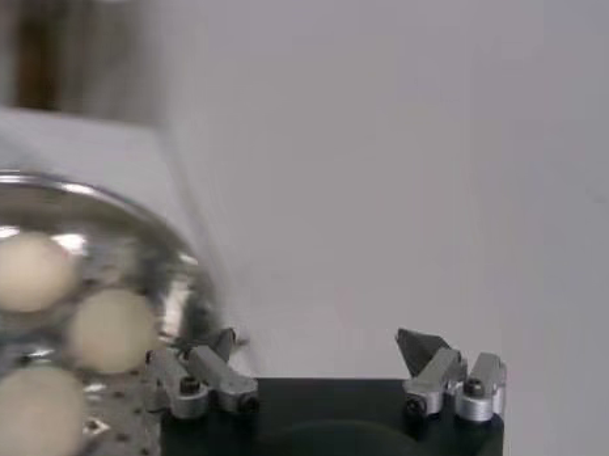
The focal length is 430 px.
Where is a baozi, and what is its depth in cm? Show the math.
Pixel: (24, 271)
Endpoints: (9, 238), (43, 308)
Apparent span = sqrt((43 - 9)^2 + (308 - 238)^2) = 78 px
Actual span: about 6.6 cm
Depth = focal length * actual span / apparent span = 430 * 6.6 / 78 = 36.4 cm
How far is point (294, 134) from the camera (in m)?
0.547
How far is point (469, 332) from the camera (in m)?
0.353
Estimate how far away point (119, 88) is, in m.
1.171
